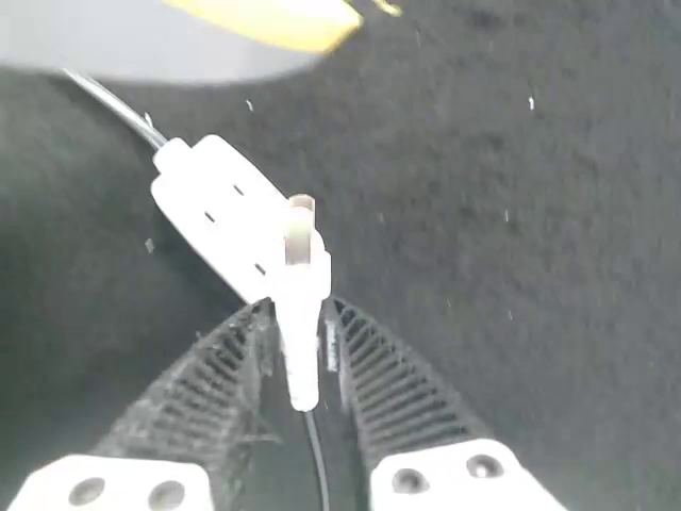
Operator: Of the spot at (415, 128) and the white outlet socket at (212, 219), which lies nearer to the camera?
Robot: The white outlet socket at (212, 219)
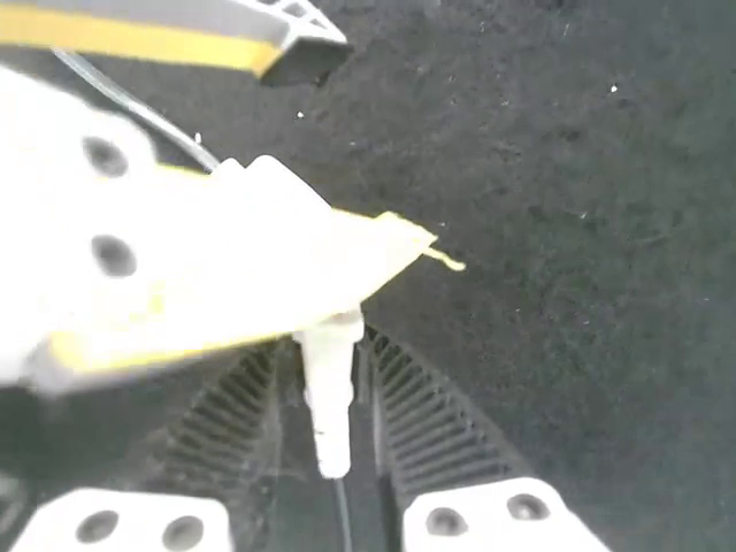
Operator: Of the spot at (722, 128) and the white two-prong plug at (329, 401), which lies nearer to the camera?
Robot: The white two-prong plug at (329, 401)
